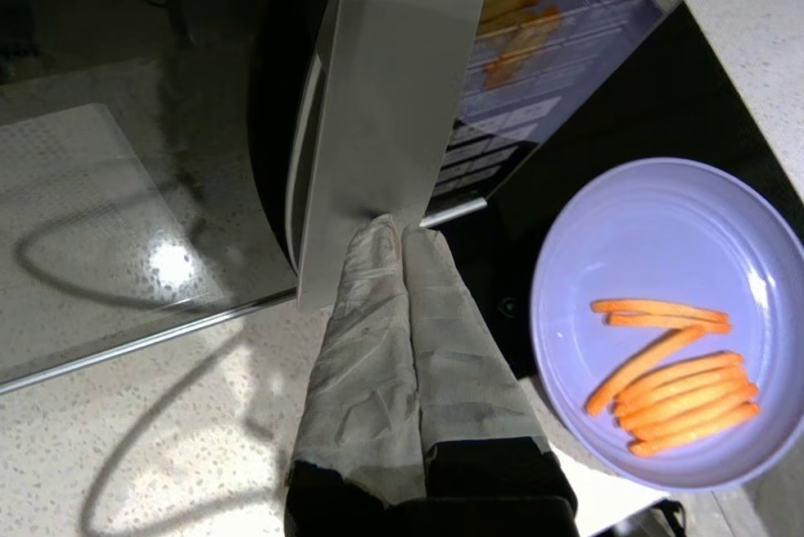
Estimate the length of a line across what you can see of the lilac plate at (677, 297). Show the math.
Real span ~ 19.9 cm
Edge pixels: (677, 159), (677, 489)
Span in pixels = 489 - 159 = 330 px
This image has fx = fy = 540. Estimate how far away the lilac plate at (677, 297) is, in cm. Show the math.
Depth = focal length * real span / span in pixels = 540 * 19.9 / 330 = 32.6 cm
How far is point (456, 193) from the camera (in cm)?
28.0
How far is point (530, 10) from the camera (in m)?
0.14
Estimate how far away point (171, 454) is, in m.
0.30
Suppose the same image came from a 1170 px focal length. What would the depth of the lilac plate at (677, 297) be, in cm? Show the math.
Depth = focal length * real span / span in pixels = 1170 * 19.9 / 330 = 70.6 cm
